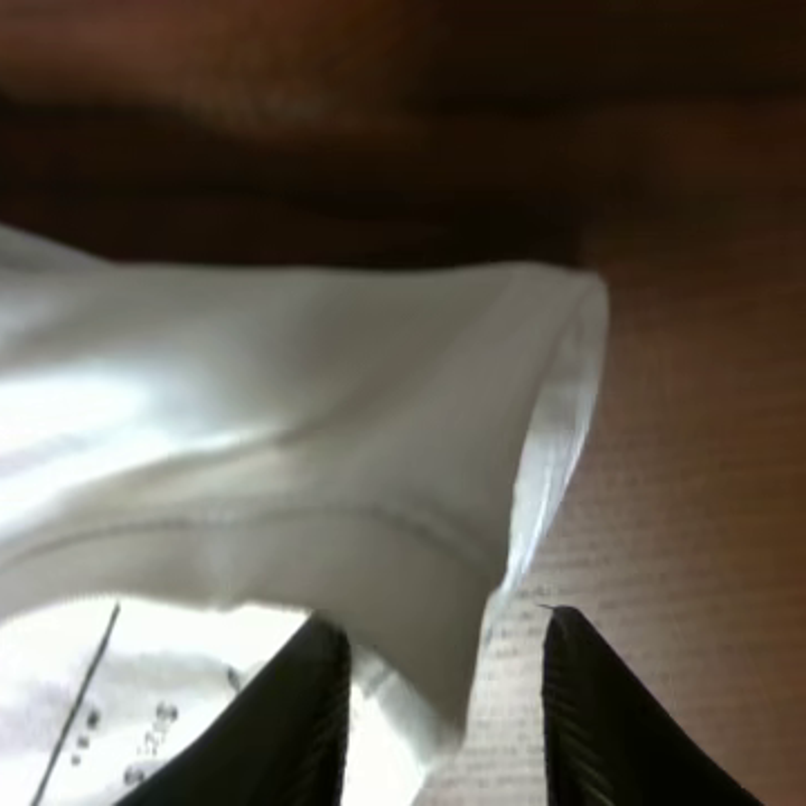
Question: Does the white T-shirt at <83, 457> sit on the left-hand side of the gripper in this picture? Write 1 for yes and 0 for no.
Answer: 1

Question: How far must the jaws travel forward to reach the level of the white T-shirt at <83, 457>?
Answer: 1.7 inches from the fingertips.

